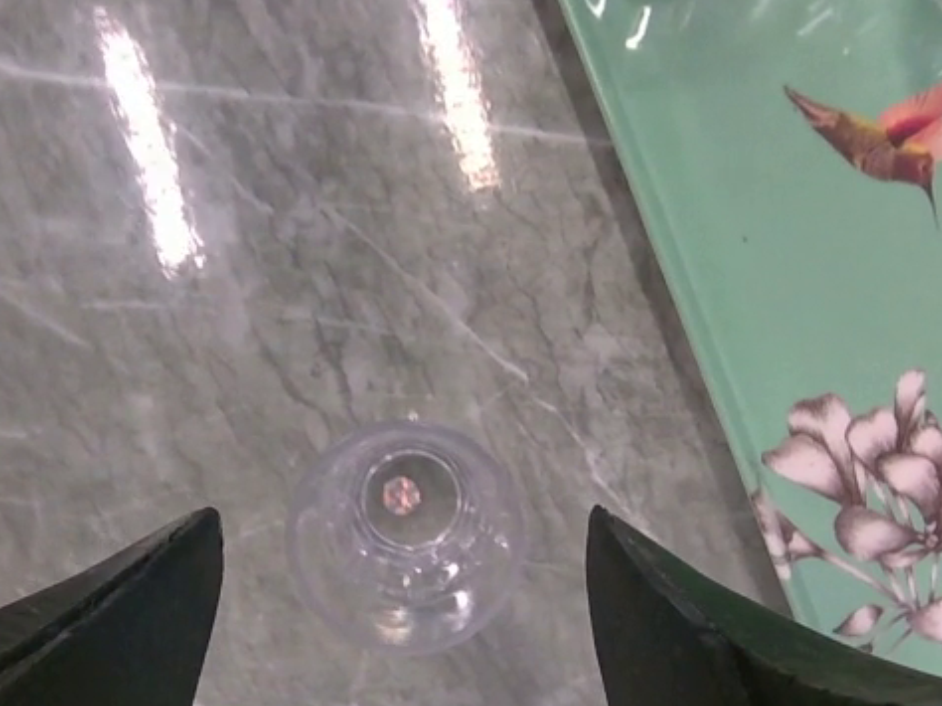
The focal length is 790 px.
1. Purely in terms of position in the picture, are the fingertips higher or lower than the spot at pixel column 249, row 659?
higher
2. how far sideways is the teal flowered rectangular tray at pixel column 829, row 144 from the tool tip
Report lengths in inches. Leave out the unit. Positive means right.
5.5
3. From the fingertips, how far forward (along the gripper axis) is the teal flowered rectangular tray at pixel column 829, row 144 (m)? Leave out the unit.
0.163
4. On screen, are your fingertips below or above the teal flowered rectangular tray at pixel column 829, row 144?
below
